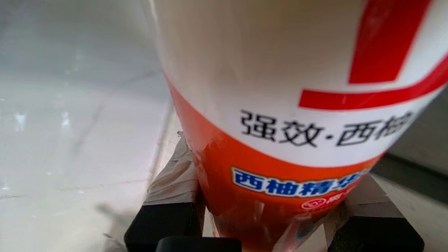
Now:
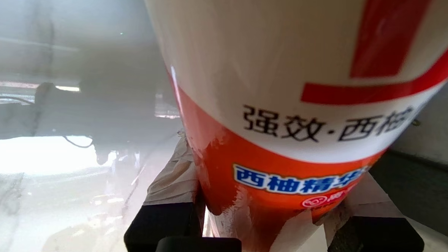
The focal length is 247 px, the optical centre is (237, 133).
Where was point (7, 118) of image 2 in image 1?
out of view
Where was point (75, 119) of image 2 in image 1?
[31, 46]
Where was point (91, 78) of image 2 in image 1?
[57, 6]
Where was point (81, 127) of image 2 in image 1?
[36, 55]
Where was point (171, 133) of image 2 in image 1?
[128, 83]
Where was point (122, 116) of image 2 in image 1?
[84, 55]
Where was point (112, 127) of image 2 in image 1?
[71, 63]
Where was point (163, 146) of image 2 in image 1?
[118, 93]
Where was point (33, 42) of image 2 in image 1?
out of view
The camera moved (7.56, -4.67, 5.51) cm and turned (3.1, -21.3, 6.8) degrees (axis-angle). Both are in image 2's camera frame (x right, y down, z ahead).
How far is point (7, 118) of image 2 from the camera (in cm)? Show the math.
In image 1: out of view, so can't triangulate
Depth ≈ 28.3 cm
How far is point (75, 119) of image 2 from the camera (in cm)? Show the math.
In image 1: (31, 46)
Lens distortion: small
Without the rotation = (31, 46) rotated by (-3.1, 21.3, -6.8) degrees = (150, 91)
Shift in x = 150 - 75 = 75 px
Pixels from centre = 150 - 237 = -87 px
Depth = (focal length · move right - pixels from centre · move ahead) / shift = (247 · 7.56 - (-87) · 5.51) / 75 = (1867.32 - (-479.37)) / 75 = 2346.69 / 75 = 31.3 cm
